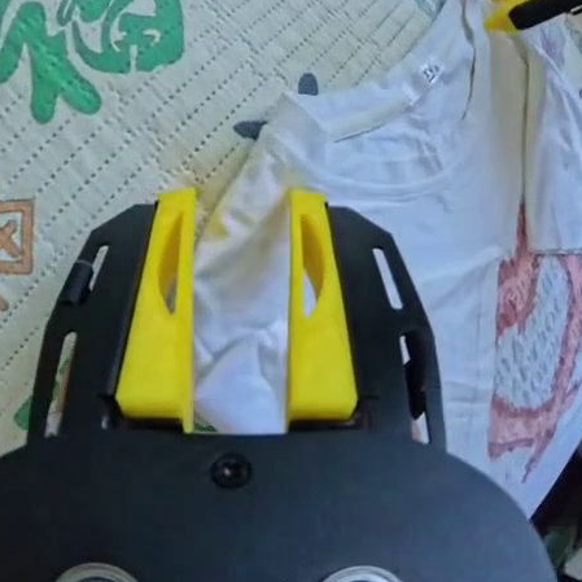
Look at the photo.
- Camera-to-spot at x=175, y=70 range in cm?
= 13.8
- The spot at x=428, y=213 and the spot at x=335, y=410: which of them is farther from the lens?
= spot at x=428, y=213
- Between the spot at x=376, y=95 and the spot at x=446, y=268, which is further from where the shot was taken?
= spot at x=446, y=268
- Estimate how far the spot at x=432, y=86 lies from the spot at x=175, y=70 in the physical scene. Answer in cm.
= 16.5
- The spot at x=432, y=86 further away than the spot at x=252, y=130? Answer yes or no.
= Yes
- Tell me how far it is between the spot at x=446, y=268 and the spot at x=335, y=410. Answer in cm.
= 17.8
